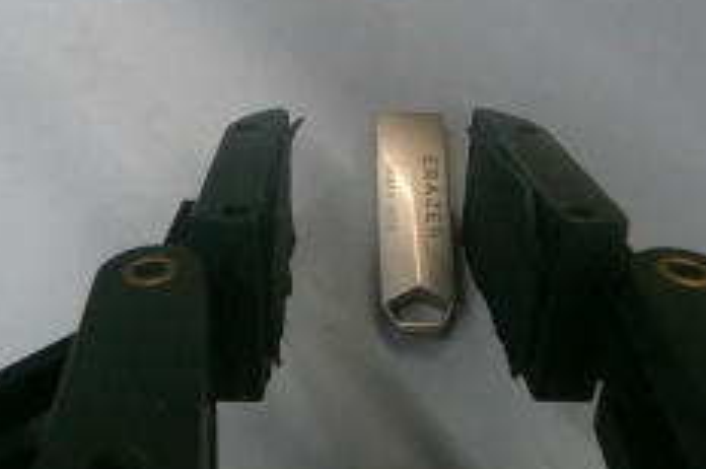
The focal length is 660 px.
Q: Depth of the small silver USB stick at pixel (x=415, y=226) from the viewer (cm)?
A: Depth: 10.3 centimetres.
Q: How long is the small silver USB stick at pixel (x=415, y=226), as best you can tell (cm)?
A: Maybe 3.4 centimetres.
